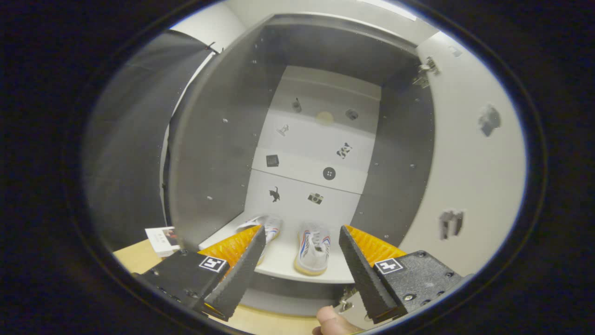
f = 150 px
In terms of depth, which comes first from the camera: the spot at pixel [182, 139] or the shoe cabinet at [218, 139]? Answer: spot at pixel [182, 139]
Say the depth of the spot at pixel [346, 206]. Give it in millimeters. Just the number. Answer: 441
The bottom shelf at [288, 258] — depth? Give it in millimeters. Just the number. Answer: 265
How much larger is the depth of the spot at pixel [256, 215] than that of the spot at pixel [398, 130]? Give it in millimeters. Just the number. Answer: 147
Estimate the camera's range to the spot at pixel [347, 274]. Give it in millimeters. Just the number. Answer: 228
